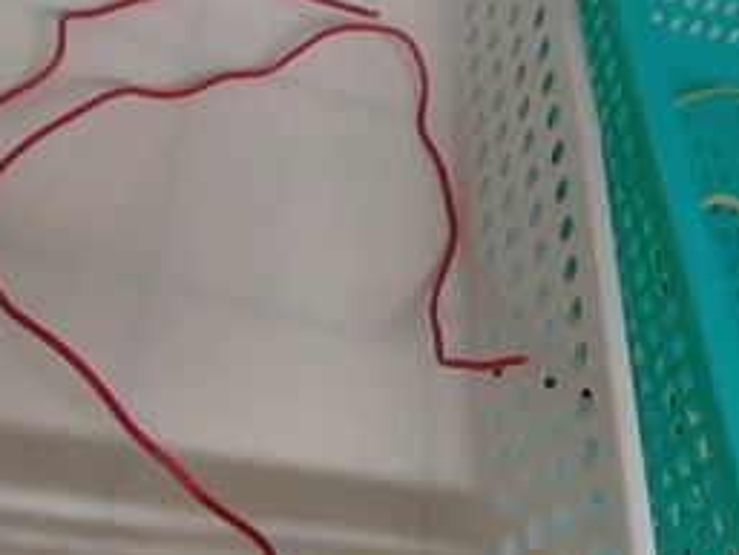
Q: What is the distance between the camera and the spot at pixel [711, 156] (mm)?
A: About 498 mm
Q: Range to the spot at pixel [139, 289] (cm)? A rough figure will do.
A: About 36 cm
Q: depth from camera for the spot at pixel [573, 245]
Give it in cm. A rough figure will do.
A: About 35 cm
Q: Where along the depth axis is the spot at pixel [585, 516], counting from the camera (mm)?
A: About 314 mm
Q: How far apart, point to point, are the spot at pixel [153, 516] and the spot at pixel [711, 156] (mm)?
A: About 296 mm
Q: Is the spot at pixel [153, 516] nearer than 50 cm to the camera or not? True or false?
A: True
